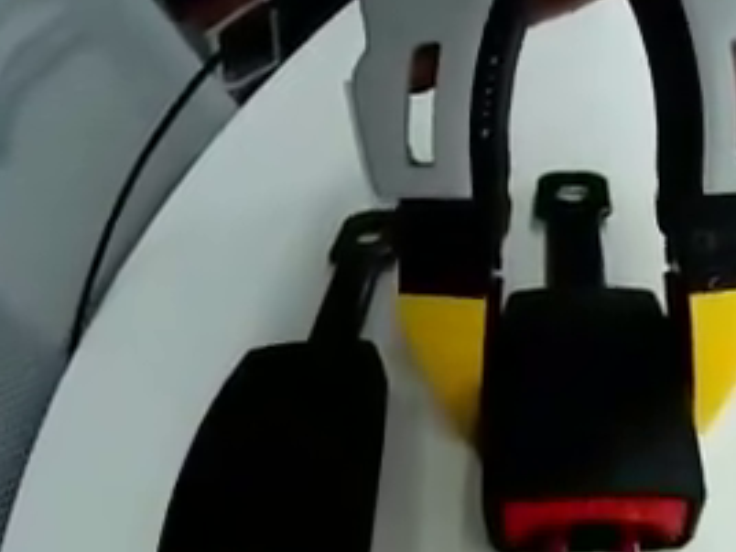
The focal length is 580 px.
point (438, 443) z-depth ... 16 cm
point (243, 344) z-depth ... 22 cm
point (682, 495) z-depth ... 11 cm
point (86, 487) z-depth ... 20 cm
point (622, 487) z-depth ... 11 cm
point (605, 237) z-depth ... 21 cm
